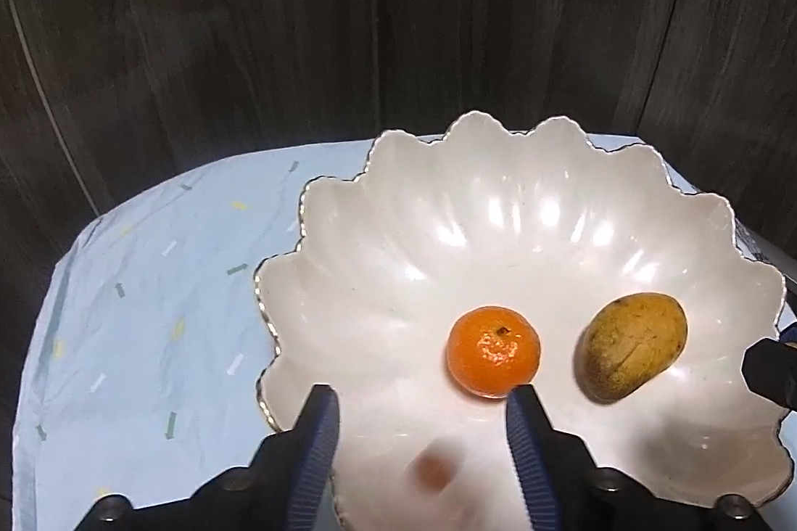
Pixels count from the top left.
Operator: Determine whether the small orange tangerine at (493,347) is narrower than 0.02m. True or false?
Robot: False.
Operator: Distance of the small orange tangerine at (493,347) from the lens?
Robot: Approx. 0.203m.
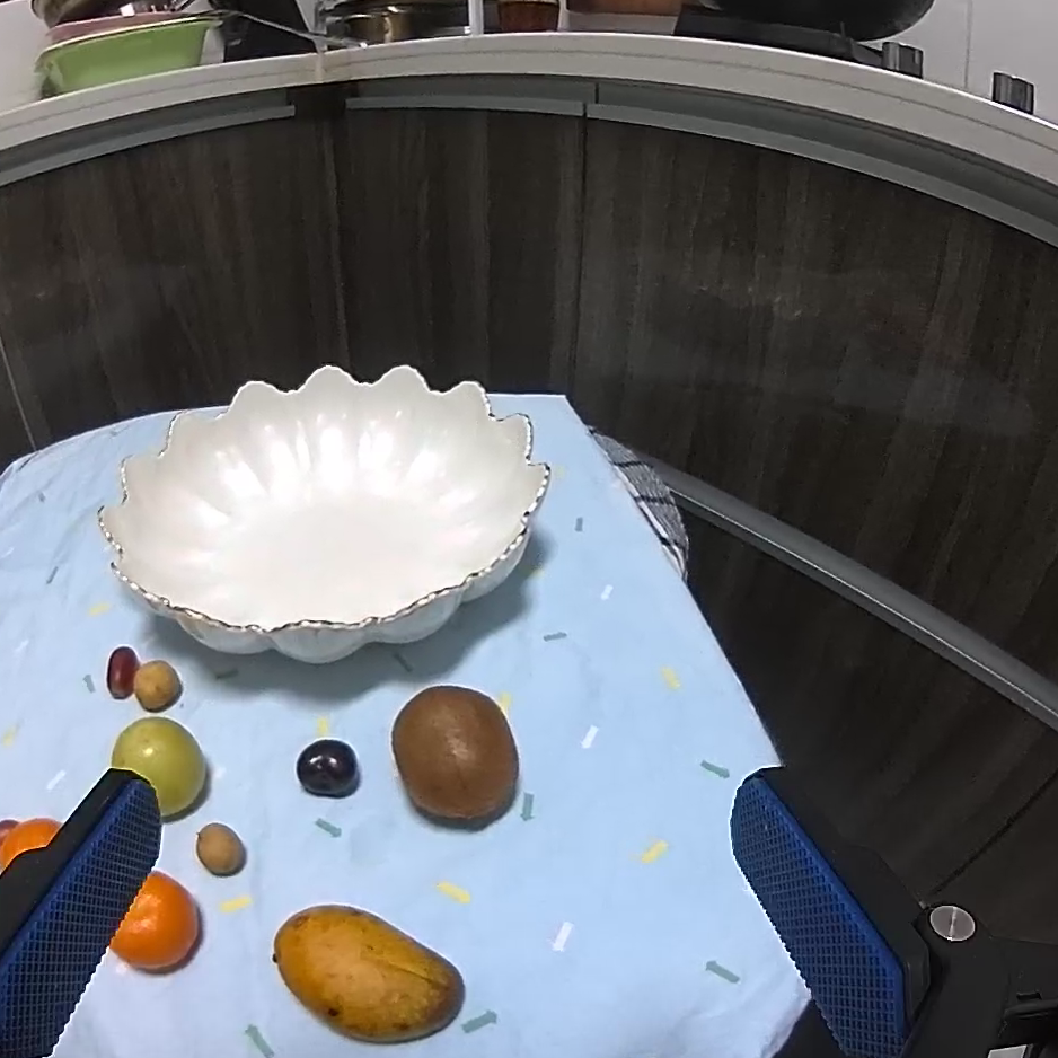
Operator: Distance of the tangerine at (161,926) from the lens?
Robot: Approx. 0.240m.
